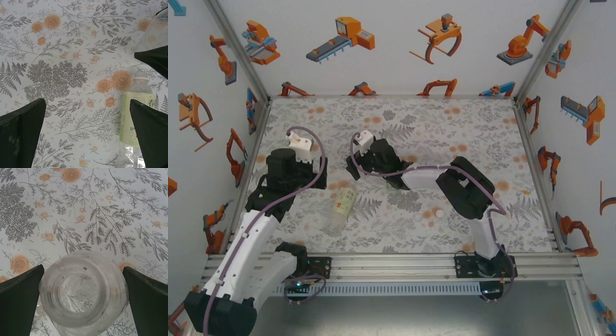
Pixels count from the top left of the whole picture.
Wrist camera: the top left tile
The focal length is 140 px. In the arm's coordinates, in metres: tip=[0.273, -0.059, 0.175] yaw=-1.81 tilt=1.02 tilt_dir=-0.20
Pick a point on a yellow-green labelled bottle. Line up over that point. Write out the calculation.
Yellow-green labelled bottle: pixel (128, 122)
Spot straight below the gripper: (92, 103)
Gap right in the image: about 0.070 m
Gap up in the image: about -0.037 m
Image right, in the arm's axes = (cos(yaw), sin(yaw)) = (cos(-1.81), sin(-1.81)) = (-0.237, -0.972)
Image up, in the arm's axes = (-sin(yaw), cos(yaw)) = (0.972, -0.237)
Move = gap right * image right + gap up * image up = 0.070 * (-0.237, -0.972) + (-0.037) * (0.972, -0.237) = (-0.053, -0.059) m
New position = tip + move = (0.273, -0.059) + (-0.053, -0.059) = (0.220, -0.118) m
Length of the move = sqrt((-0.053)^2 + (-0.059)^2) = 0.079 m
Lined up already (within 0.02 m)? 0.079 >= 0.02, so no
